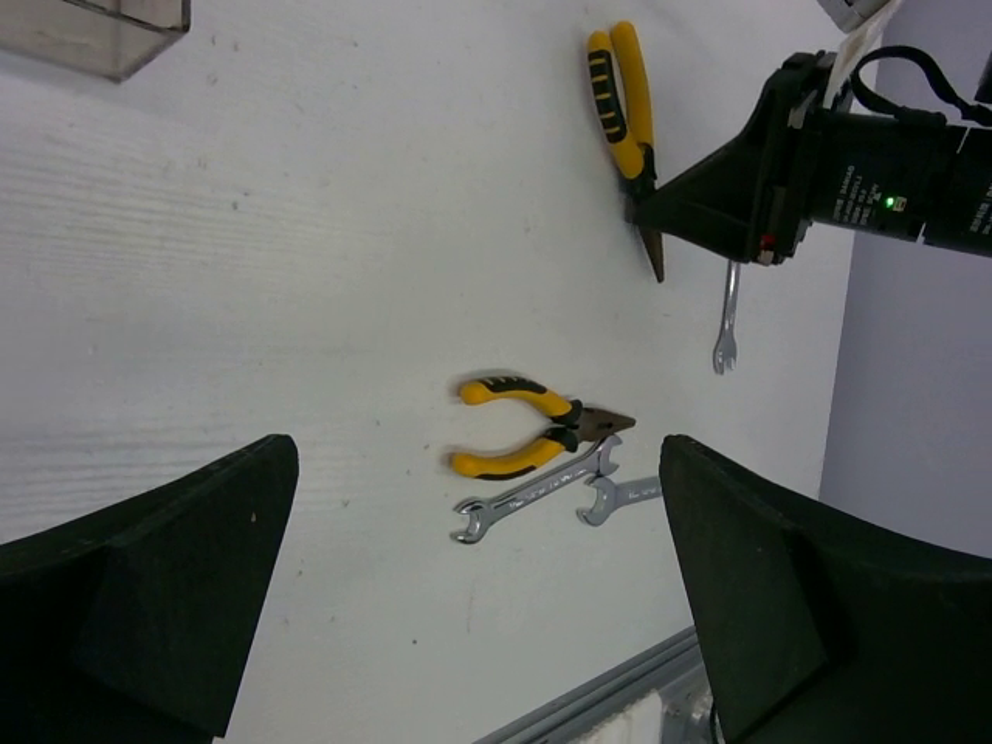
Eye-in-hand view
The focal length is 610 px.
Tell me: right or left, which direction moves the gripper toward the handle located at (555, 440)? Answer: right
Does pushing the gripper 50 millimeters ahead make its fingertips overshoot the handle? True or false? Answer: false
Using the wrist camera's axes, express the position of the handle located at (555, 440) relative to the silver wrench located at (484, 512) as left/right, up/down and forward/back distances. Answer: 42 millimeters right, then 38 millimeters up, then 22 millimeters forward
